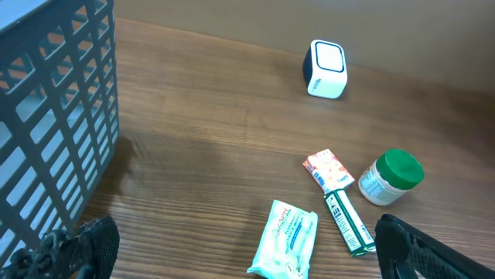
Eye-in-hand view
Query: What is the vertical displacement of the bag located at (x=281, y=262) from the gripper axis in the end effector's frame (inches)? Round it. Use a full sentence.
Result: Relative to where the jaws point in the wrist view, the bag is 8 inches down.
Query: What is the vertical displacement of the green packet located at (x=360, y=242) from the gripper axis in the end effector's frame (inches)? Round it. Use a full sentence.
Result: Relative to where the jaws point in the wrist view, the green packet is 8 inches down.
Query: How far in front of the tool tip does the jar sit along the tool axis, ignoring sideways offset (inches)? Round it. Use a full sentence.
Result: Along where the gripper points, the separation between its tips and the jar is 10 inches.
Query: how far ahead of the gripper tips is the green packet along its axis
Measure in inches. Round it. Use a full sentence.
Result: Along where the gripper points, the separation between its tips and the green packet is 7 inches.
Query: Lateral offset, tool tip to the jar (inches)? Round it. Use a full sentence.
Result: The side offset from the fingertips to the jar works out to 9 inches to the right.
